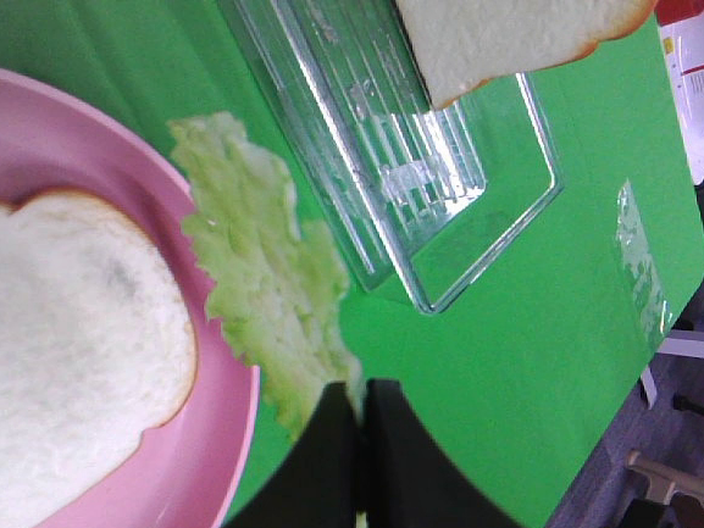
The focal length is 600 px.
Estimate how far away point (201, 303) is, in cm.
23.9
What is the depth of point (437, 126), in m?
0.351
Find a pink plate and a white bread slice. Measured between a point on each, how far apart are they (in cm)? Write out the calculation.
Pink plate: at (35, 139), depth ~ 20.8 cm
White bread slice: at (84, 350), depth ~ 20.2 cm
Difference across the image ~ 7.4 cm
Depth difference = 20.8 - 20.2 = 0.6 cm
Straight-line distance = sqrt(difference across the image**2 + depth difference**2) = sqrt(7.4**2 + 0.6**2) = 7.4 cm
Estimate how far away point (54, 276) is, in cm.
19.6
